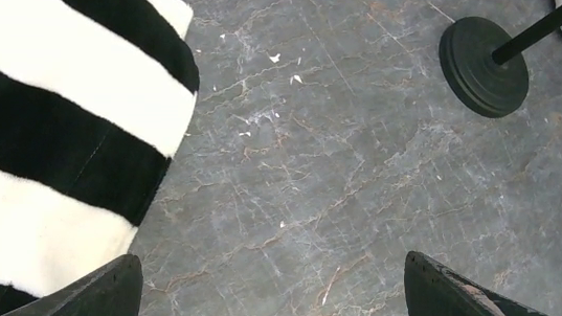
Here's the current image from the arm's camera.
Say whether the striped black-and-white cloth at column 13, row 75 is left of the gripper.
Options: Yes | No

Yes

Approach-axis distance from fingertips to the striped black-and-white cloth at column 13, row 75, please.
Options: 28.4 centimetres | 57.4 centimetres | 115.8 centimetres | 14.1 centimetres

14.1 centimetres

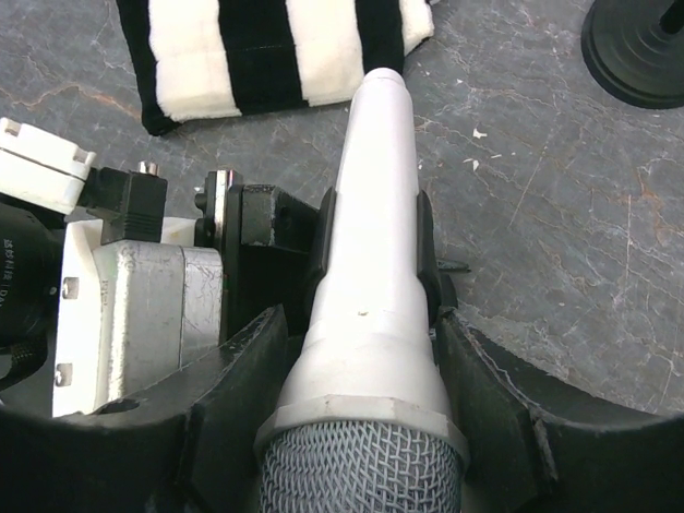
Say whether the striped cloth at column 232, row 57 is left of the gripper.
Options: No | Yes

Yes

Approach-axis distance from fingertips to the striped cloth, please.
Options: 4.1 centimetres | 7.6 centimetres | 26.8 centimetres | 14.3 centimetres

26.8 centimetres

